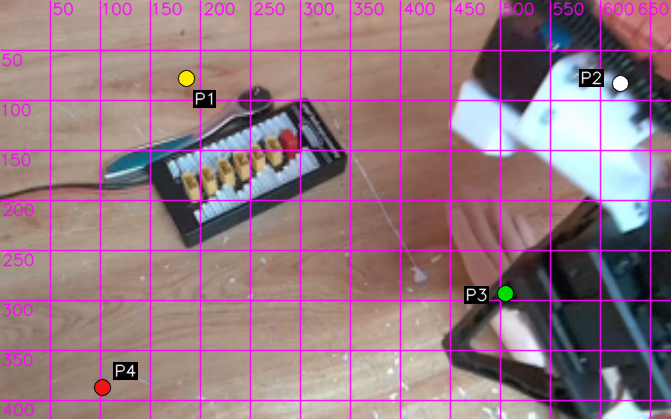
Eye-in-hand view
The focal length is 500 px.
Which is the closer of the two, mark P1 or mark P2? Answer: mark P2
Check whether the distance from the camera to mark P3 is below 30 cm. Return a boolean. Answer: true
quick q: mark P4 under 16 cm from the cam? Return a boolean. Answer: false
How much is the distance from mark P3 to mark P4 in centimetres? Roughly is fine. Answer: 26
